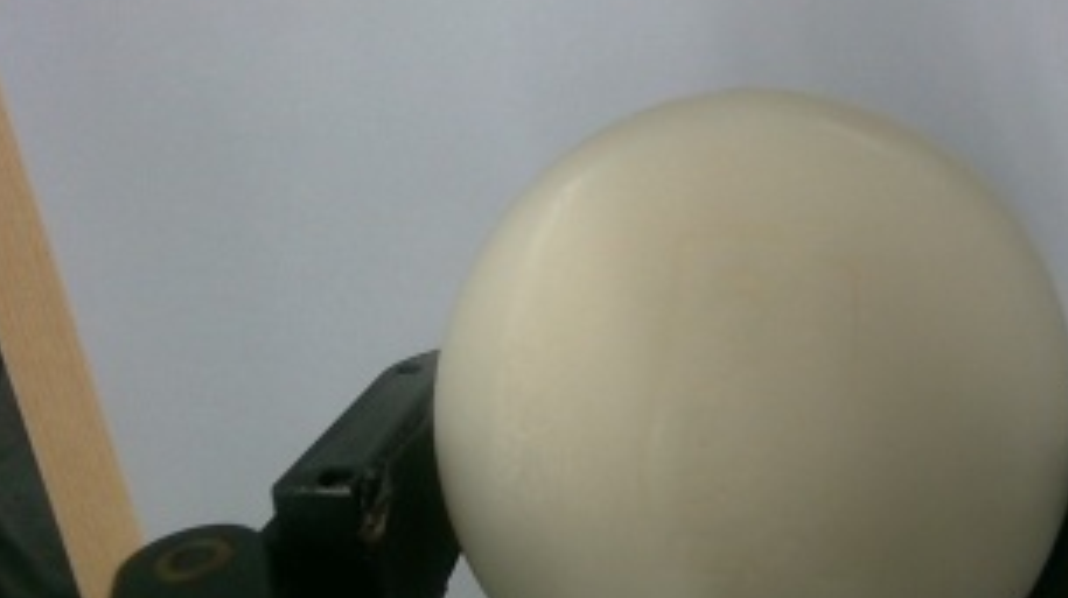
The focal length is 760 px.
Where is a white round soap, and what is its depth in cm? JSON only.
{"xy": [758, 410], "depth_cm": 5.9}
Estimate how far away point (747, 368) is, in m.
0.06
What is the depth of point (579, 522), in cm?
6.0
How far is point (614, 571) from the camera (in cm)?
6.0
